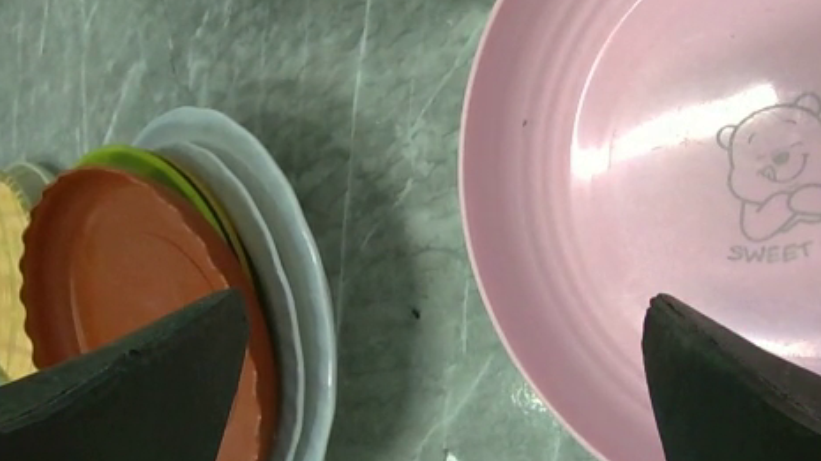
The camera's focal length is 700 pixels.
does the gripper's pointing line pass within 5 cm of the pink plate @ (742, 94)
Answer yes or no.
no
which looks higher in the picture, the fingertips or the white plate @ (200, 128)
the white plate @ (200, 128)
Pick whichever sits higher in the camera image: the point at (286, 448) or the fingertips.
the fingertips
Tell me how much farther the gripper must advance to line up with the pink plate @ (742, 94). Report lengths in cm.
8.1 cm
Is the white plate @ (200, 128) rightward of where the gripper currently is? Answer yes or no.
no
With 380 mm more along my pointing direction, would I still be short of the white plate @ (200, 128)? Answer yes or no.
no
